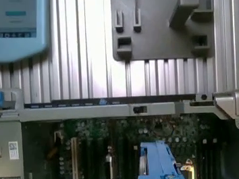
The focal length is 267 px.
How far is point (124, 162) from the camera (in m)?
0.531
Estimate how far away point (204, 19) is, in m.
0.540
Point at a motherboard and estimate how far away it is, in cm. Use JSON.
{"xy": [90, 161], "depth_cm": 53.1}
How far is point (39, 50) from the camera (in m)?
0.503
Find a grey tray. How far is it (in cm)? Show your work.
Location: (152, 34)
Edge pixels: (111, 4), (212, 2)
Size in pixels = √((212 − 111)² + (4 − 2)²) = 101 px
Actual size ≈ 19.9 cm
Depth = focal length × actual size ÷ size in pixels = 267 × 19.9 ÷ 101 = 52.6 cm
